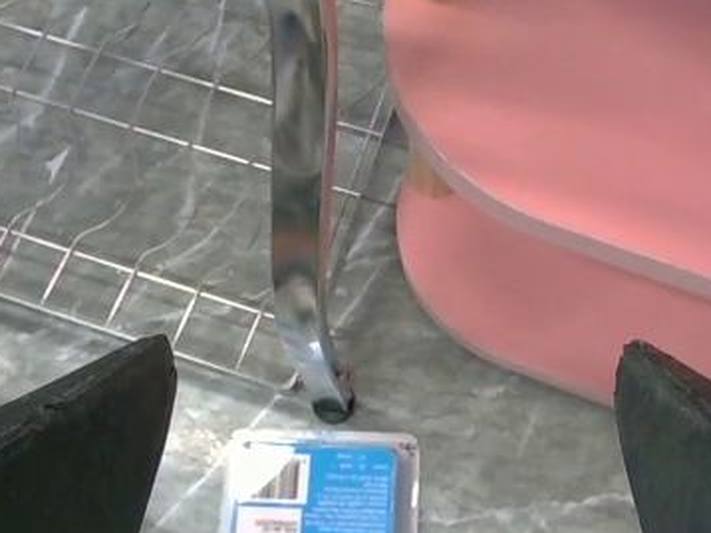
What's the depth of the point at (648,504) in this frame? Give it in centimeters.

I'd estimate 12.3 cm.

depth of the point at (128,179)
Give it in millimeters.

Approximately 502 mm.

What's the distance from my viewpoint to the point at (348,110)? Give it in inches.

The camera is 20.1 in from the point at (348,110).

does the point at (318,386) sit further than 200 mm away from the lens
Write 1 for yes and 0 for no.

1

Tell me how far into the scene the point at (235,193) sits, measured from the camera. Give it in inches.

Approximately 19.4 in.

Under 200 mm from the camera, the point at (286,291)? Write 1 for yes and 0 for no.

0

